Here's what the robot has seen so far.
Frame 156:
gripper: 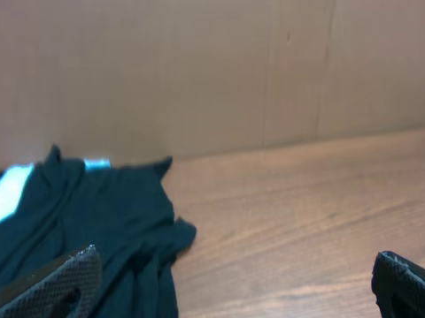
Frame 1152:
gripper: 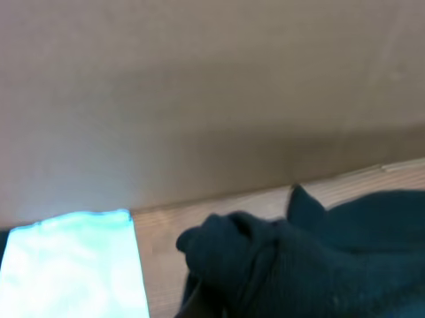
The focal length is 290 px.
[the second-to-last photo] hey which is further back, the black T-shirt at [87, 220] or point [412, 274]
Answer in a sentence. Of the black T-shirt at [87, 220] and point [412, 274], the camera is farther from the black T-shirt at [87, 220].
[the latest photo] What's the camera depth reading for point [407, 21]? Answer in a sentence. From the look of it, point [407, 21] is 27.0 cm from the camera.
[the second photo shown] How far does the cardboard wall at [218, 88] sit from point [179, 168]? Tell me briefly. Point [179, 168] and the cardboard wall at [218, 88] are 16.1 cm apart.
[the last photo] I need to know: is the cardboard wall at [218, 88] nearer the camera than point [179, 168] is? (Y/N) Y
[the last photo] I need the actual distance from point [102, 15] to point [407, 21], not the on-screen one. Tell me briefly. Going straight from point [102, 15] to point [407, 21] covers 28.5 cm.
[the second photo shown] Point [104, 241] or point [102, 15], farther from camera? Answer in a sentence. Of point [104, 241] and point [102, 15], the camera is farther from point [104, 241].
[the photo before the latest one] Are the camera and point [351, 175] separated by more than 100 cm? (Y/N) N
